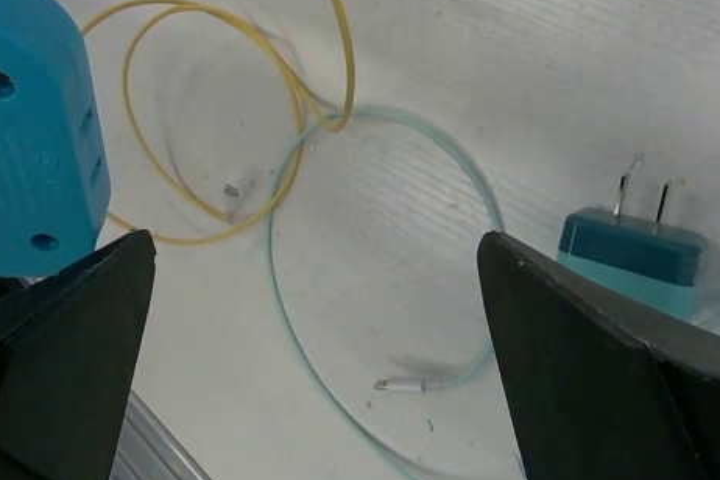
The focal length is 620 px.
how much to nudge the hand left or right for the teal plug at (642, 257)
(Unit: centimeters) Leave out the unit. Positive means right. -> 10.1
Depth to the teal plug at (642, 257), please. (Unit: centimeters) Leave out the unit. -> 18.9
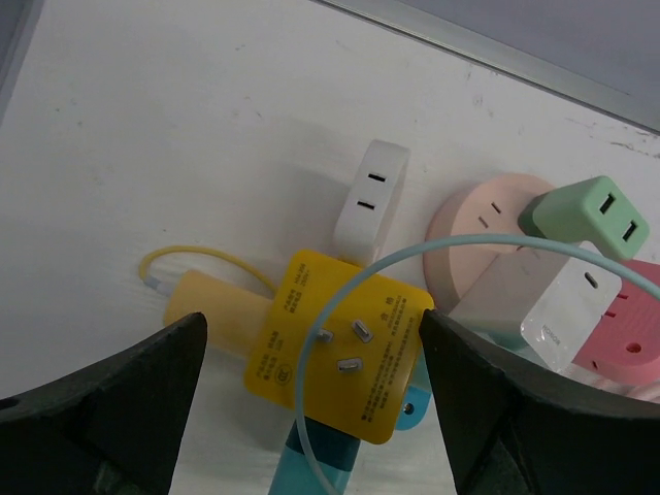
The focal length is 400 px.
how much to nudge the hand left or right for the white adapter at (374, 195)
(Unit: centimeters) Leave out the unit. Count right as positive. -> 2.3
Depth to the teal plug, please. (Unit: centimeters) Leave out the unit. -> 18.7
